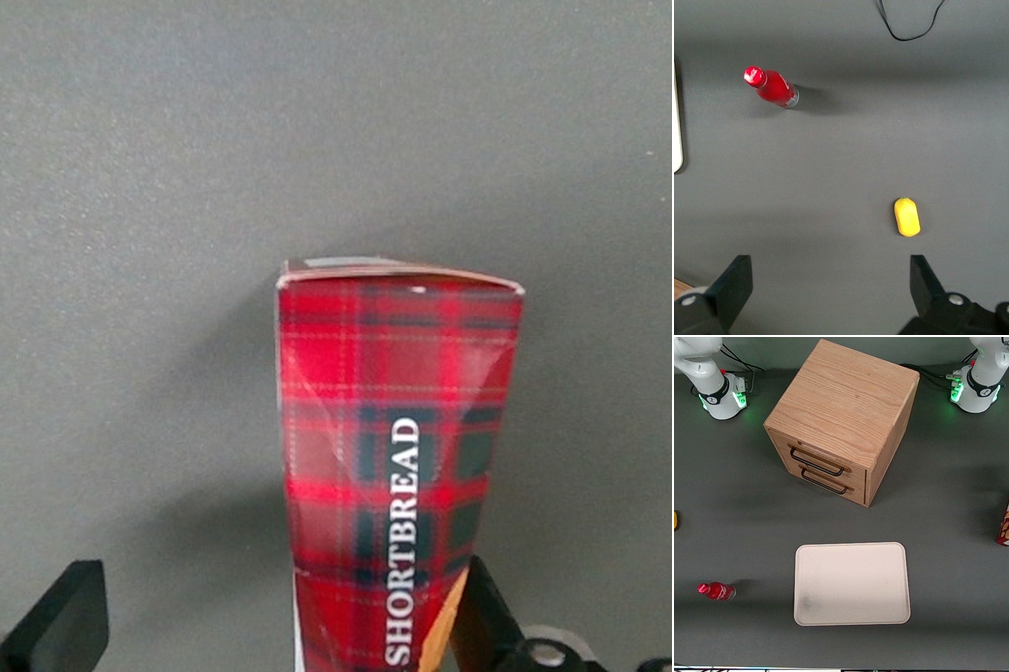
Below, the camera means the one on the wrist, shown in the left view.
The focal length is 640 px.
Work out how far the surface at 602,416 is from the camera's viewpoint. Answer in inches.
8.6 inches
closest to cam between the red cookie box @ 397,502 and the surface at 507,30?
the red cookie box @ 397,502
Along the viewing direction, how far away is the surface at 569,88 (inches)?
8.0 inches
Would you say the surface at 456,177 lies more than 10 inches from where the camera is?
no
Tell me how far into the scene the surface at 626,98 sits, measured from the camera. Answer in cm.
20.5 centimetres
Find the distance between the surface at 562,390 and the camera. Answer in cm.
21.5 centimetres
